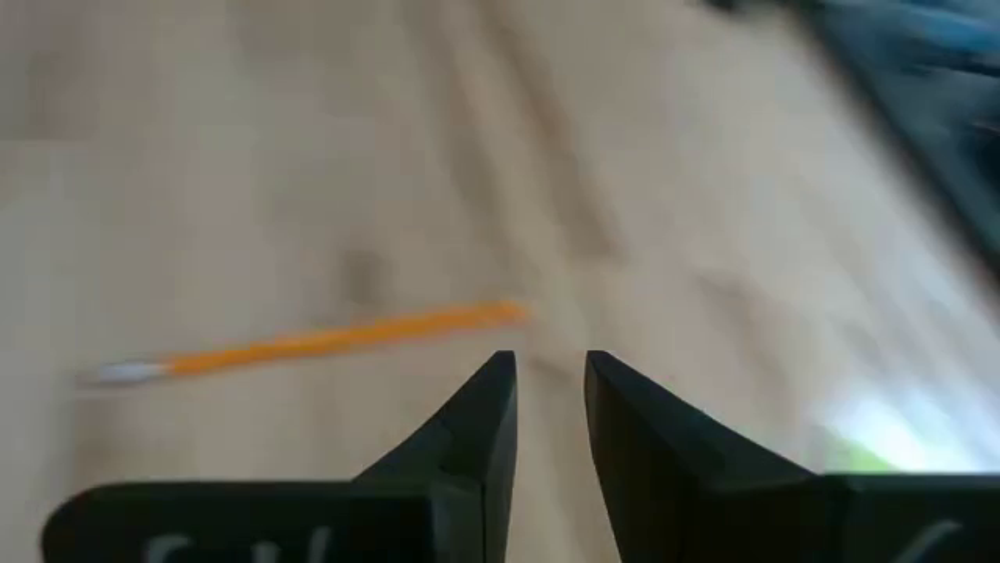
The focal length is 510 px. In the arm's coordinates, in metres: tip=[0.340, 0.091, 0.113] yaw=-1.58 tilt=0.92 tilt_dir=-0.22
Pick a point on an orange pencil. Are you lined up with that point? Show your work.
Orange pencil: pixel (480, 315)
Where the gripper would land if lowered vertically: (458, 472)
Offset right in the picture ~ 0.007 m
Offset up in the picture ~ 0.076 m
Picture right, in the arm's axes = (cos(yaw), sin(yaw)) = (cos(-1.58), sin(-1.58)) = (-0.009, -1.000)
Picture up, in the arm's axes = (-sin(yaw), cos(yaw)) = (1.000, -0.009)
Move = offset right * picture right + offset up * picture up = 0.007 * (-0.009, -1.000) + 0.076 * (1.000, -0.009) = (0.076, -0.008) m
Target = tip + move = (0.340, 0.091) + (0.076, -0.008) = (0.416, 0.083) m
Length of the move = sqrt(0.076**2 + (-0.008)**2) = 0.076 m
Lined up (within 0.02 m)? 0.076 >= 0.02, so no
